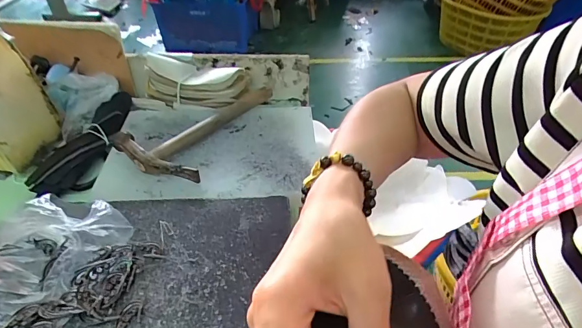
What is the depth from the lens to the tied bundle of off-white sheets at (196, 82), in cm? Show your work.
Edge pixels: (146, 76), (249, 84)
Real size across the line of sight ≈ 17.0 cm
Size in pixels = √((249 − 146)² + (84 − 76)²) = 103 px
Focal length ≈ 380 px
Distance from the camera = focal length × real size ÷ size in pixels = 380 × 17.0 ÷ 103 = 62.7 cm
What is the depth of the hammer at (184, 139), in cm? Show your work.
Edge pixels: (110, 144), (272, 94)
Real size across the line of sight ≈ 26.0 cm
Size in pixels = √((272 − 110)² + (144 − 94)²) = 170 px
Distance from the camera = focal length × real size ÷ size in pixels = 380 × 26.0 ÷ 170 = 58.1 cm
